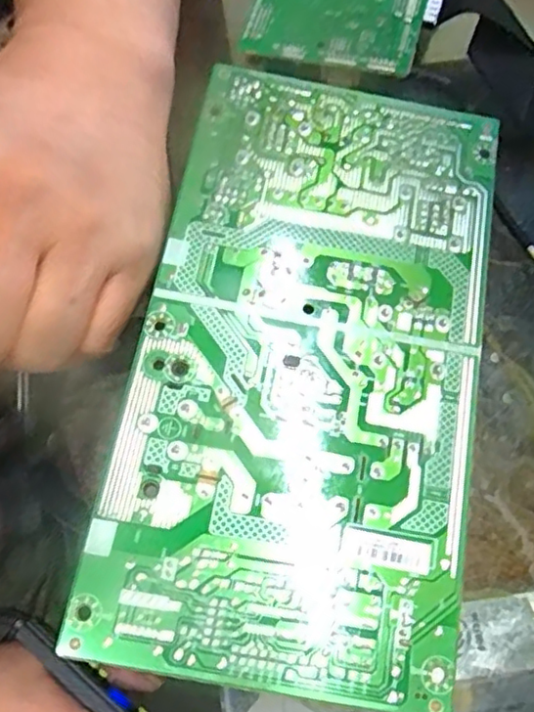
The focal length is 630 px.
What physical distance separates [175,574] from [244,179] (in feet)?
0.455

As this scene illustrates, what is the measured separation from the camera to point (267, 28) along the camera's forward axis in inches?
10.89

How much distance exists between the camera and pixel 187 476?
19.1cm

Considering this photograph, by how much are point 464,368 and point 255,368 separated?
0.070 m

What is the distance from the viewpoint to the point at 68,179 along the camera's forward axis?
20.3 centimetres

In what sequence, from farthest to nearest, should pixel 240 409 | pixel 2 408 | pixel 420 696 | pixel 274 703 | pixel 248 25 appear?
pixel 274 703
pixel 2 408
pixel 248 25
pixel 240 409
pixel 420 696

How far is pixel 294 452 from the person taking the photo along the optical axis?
0.195 meters

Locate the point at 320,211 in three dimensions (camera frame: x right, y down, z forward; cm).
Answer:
(2.0, -5.1, 23.0)

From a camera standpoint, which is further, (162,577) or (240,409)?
(240,409)

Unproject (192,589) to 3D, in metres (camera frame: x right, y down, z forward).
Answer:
(-0.022, 0.068, 0.179)

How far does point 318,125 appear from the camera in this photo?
0.244 m

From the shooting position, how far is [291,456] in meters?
0.195

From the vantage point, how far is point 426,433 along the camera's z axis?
0.651ft

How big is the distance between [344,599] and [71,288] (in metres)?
0.128

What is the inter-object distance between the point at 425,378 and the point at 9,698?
12.01 inches

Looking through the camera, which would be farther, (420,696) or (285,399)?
(285,399)

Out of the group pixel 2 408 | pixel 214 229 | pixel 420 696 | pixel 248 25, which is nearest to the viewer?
pixel 420 696

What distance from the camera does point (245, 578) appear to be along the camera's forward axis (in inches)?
7.12

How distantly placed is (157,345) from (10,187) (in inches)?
2.44

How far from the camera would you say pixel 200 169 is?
0.234 meters

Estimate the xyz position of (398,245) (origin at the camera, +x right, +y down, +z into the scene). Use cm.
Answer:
(4.7, -3.9, 22.6)

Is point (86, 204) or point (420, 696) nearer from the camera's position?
point (420, 696)

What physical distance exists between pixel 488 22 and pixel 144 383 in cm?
20.2
